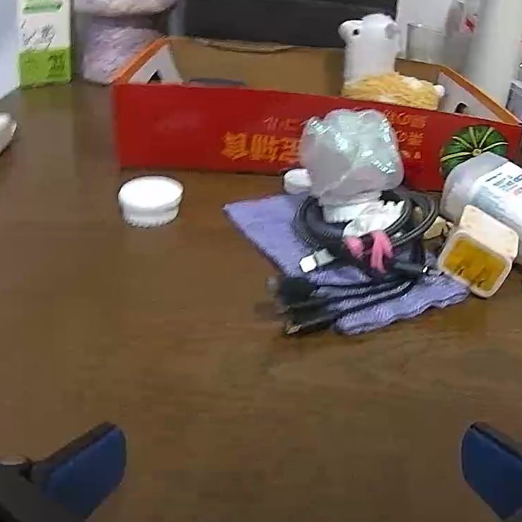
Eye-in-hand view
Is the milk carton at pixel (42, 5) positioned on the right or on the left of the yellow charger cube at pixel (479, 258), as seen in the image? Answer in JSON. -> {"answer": "left"}
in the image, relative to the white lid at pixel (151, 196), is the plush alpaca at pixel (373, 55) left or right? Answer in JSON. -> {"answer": "right"}
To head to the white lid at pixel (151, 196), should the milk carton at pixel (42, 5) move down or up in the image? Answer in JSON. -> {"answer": "down"}
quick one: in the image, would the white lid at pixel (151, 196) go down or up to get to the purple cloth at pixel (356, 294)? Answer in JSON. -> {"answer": "down"}
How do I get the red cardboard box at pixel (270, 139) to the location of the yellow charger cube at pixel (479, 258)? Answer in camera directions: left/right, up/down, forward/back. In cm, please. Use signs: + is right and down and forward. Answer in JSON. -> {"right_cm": 12.2, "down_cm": 9.6, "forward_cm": -9.9}
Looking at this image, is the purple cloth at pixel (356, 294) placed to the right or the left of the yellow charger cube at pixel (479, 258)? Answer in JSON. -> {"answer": "left"}
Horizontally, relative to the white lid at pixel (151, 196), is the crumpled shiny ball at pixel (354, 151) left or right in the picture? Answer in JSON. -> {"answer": "right"}
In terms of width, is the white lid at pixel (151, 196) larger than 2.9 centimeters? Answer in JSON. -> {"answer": true}
